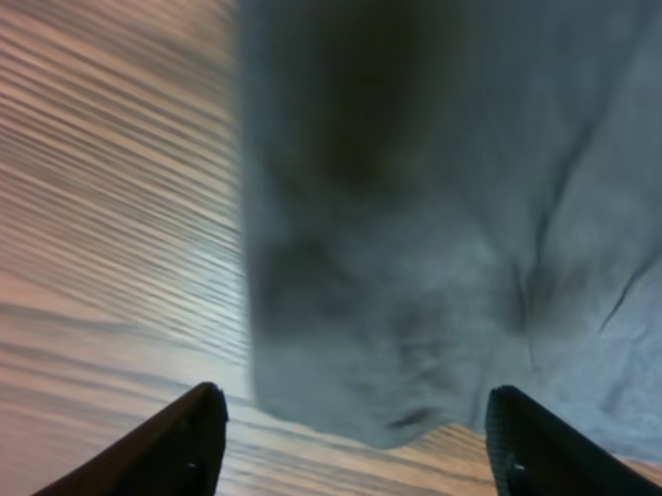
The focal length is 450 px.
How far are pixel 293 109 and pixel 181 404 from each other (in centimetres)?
7.6

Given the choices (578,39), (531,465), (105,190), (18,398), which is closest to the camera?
(531,465)

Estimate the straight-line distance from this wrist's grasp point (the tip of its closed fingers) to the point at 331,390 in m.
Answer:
0.061

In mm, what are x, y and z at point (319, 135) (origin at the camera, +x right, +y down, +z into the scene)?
(-3, -30, 120)

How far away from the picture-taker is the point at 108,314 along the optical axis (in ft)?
0.498

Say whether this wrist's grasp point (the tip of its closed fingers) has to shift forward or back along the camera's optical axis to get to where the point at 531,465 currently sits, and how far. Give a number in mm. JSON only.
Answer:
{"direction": "back", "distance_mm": 23}

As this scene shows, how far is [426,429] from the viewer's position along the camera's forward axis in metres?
0.155

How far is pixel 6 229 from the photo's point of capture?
0.144m

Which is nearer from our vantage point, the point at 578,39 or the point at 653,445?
the point at 578,39

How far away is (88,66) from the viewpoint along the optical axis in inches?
4.74

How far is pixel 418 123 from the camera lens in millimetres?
115

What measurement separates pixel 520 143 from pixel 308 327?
0.083m

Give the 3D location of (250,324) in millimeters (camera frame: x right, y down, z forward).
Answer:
(-26, 25, 146)

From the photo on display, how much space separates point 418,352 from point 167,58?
0.112m

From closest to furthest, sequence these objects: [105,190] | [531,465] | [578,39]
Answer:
[531,465]
[578,39]
[105,190]

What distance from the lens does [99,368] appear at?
0.531 feet

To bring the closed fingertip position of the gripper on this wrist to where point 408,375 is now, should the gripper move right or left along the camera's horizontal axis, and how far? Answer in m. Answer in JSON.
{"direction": "right", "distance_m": 0.021}

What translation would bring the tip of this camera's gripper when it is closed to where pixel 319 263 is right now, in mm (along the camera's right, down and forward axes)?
(-8, -30, 40)

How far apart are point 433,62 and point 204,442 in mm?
99

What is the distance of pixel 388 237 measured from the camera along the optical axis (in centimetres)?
12.9

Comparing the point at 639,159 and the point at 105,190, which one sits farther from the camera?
the point at 105,190

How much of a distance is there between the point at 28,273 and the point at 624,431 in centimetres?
20.5

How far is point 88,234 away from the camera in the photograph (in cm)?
14.1

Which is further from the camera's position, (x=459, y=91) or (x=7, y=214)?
(x=7, y=214)

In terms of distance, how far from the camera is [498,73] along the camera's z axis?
10.8 centimetres

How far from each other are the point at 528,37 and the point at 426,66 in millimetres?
25

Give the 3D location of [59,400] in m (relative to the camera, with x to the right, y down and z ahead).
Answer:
(-0.100, 0.057, 0.171)
